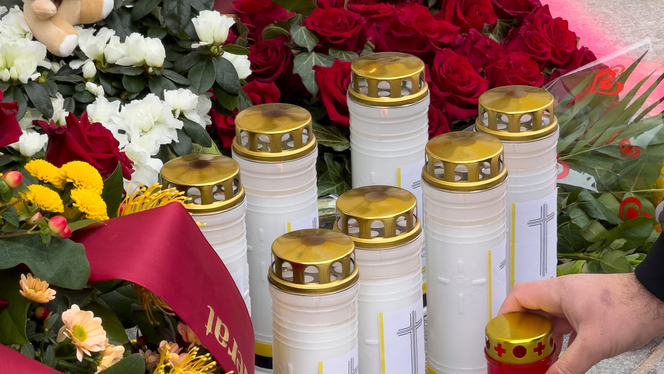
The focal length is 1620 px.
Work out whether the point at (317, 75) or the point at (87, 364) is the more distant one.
the point at (317, 75)

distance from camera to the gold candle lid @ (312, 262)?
1.34 m

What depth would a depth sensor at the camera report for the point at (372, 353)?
1.45 m

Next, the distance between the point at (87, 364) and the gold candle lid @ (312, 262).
0.21 m

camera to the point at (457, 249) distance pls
1.50 m

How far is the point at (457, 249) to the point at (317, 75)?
0.44 m

